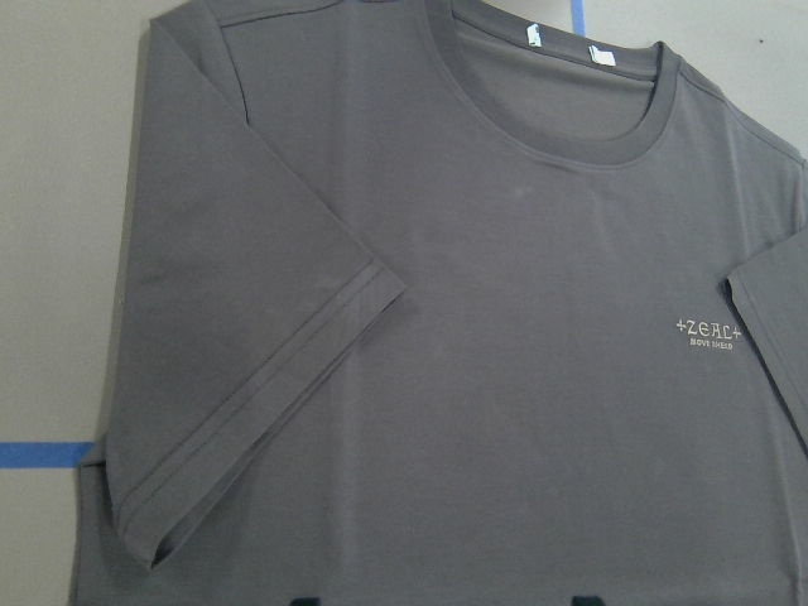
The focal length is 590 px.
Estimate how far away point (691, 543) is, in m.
0.34
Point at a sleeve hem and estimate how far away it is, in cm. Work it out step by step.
Position in the image: (203, 466)
Edges: (129, 548), (380, 263)
Apparent span = √((380 − 129)² + (548 − 263)²) = 380 px
Real span ≈ 16.9 cm
Depth = focal length × real span ÷ apparent span = 590 × 16.9 ÷ 380 = 26.2 cm
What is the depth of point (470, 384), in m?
0.31
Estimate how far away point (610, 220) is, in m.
0.37
